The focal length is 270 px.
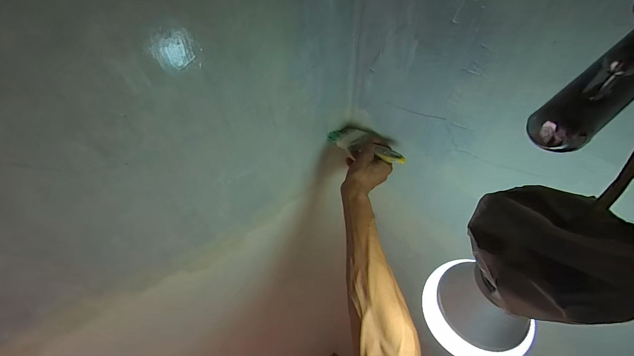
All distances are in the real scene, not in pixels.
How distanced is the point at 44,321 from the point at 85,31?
0.451m

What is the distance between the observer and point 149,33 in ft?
1.057

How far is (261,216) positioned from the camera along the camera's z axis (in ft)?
2.028

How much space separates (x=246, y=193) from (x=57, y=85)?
319mm

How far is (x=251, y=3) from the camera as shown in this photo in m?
0.367

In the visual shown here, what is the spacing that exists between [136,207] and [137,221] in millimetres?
28

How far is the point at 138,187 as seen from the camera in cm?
41.6

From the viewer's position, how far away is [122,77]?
12.89 inches

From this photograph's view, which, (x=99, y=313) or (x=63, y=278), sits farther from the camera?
(x=99, y=313)

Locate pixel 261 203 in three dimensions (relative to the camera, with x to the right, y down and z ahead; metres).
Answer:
(-0.119, 0.055, 0.593)

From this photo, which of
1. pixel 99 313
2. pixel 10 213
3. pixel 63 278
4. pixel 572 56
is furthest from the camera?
pixel 99 313

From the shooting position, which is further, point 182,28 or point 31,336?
point 31,336

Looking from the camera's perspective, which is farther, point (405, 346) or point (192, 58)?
point (192, 58)

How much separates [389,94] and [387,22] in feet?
0.401

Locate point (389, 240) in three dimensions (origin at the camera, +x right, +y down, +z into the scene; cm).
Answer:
(15.1, 13.1, 57.3)

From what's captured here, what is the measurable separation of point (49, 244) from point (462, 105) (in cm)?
61.9

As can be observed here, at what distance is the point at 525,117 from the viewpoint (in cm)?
34.8

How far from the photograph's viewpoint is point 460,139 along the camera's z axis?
17.17 inches

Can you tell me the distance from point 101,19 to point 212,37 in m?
0.119

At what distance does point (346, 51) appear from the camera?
0.513 m

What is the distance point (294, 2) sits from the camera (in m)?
0.399

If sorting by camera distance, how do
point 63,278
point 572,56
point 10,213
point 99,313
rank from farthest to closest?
1. point 99,313
2. point 63,278
3. point 10,213
4. point 572,56

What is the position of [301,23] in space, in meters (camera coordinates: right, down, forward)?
(-0.024, -0.240, 0.426)
